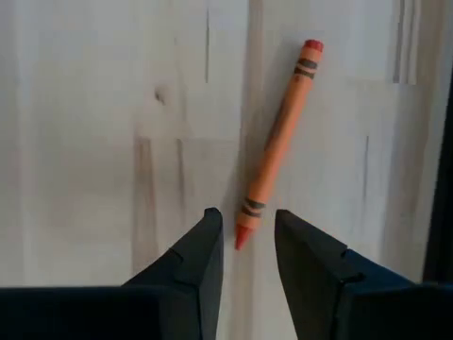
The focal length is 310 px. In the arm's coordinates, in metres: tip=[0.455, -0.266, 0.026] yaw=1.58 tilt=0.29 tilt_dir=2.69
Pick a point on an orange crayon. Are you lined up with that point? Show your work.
Orange crayon: at (301, 80)
Spot straight below the gripper: (245, 210)
Offset right in the picture ≈ 0.022 m
Offset up in the picture ≈ 0.052 m
Picture right, in the arm's axes = (cos(yaw), sin(yaw)) = (cos(1.58), sin(1.58)) = (-0.009, 1.000)
Picture up, in the arm's axes = (-sin(yaw), cos(yaw)) = (-1.000, -0.009)
Move = offset right × picture right + offset up × picture up = 0.022 × (-0.009, 1.000) + 0.052 × (-1.000, -0.009) = (-0.052, 0.022) m
Target = tip + move = (0.455, -0.266) + (-0.052, 0.022) = (0.403, -0.244) m
Distance to move = √((-0.052)² + 0.022²) = 0.056 m
Lined up (within 0.02 m)? 0.056 ≥ 0.02, so no
